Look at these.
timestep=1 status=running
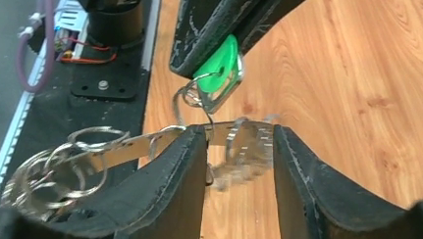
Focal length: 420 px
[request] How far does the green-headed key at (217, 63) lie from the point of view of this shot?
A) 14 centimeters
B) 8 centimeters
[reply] A
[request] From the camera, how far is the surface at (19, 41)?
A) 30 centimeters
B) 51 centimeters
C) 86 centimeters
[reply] B
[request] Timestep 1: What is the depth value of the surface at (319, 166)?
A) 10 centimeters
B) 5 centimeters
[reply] A
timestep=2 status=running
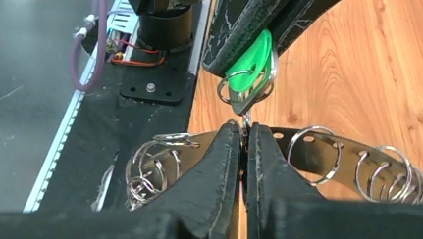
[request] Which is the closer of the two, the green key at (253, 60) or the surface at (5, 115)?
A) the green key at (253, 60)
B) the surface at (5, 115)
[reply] A
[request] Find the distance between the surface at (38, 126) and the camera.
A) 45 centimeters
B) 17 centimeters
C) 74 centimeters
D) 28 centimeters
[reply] A
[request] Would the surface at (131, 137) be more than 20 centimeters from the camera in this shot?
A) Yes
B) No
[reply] A
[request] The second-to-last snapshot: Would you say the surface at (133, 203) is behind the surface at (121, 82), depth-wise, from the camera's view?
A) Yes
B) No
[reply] B
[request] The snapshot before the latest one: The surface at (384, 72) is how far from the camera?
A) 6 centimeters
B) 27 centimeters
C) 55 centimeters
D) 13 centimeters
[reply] C
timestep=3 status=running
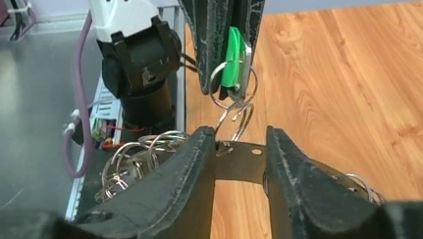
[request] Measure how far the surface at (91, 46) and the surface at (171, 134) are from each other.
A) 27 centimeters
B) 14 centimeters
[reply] A
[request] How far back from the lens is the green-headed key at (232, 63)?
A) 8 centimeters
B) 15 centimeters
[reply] B
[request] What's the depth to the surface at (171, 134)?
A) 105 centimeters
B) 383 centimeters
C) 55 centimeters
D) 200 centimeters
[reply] C
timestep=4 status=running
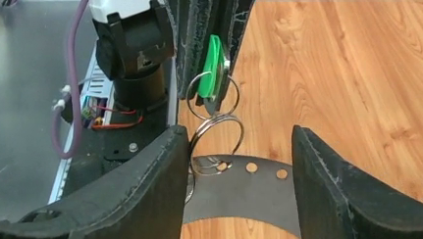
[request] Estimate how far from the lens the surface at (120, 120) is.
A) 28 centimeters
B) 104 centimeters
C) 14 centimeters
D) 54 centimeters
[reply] D
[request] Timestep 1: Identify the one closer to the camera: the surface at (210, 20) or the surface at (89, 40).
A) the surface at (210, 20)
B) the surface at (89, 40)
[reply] A
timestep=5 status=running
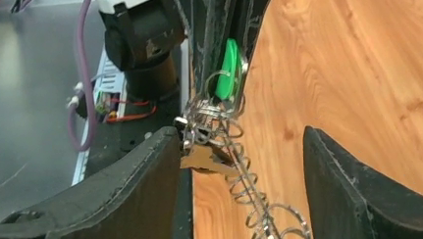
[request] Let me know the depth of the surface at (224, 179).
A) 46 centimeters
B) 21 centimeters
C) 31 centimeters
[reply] A
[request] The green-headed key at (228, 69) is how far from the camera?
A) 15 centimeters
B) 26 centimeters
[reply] A
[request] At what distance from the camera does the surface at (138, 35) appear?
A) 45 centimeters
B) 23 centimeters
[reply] A
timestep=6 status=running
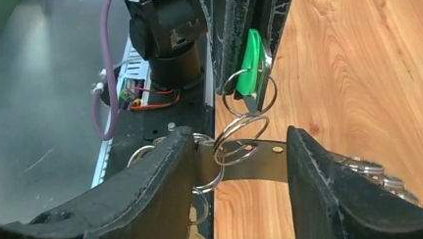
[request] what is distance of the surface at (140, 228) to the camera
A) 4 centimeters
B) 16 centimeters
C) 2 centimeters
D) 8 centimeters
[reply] D
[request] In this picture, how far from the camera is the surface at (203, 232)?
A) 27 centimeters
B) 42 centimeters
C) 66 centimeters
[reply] B
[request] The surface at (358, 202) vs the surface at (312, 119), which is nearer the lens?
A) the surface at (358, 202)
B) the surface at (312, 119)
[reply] A
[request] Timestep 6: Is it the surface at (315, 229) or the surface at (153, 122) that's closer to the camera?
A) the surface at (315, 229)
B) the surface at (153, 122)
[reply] A
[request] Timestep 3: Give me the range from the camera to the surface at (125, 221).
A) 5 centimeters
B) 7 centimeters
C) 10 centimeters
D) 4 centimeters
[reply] B
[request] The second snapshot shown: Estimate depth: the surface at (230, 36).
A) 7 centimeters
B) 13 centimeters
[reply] B
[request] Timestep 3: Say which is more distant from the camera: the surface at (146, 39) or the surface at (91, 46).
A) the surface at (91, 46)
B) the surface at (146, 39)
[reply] A
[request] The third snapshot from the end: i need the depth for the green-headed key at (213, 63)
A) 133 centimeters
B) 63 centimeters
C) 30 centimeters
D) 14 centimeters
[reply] D
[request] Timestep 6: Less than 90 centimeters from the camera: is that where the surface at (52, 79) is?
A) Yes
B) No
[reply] A
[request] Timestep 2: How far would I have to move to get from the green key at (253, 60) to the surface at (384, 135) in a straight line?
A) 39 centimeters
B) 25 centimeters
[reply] A
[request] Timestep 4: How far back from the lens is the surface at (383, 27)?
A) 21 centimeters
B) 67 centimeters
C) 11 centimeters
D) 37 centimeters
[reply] B
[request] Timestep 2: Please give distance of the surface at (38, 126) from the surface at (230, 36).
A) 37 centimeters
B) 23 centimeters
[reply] A
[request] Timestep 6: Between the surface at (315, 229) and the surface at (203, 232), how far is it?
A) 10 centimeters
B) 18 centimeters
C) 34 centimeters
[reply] C
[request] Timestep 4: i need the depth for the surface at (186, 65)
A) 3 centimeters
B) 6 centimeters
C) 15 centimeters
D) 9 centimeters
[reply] C
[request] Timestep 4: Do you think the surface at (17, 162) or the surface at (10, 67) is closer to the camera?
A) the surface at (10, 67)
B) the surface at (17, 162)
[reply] B
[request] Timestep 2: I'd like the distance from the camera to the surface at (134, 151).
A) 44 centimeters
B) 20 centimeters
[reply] A
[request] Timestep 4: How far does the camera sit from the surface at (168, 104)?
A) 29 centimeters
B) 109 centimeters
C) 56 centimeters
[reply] C
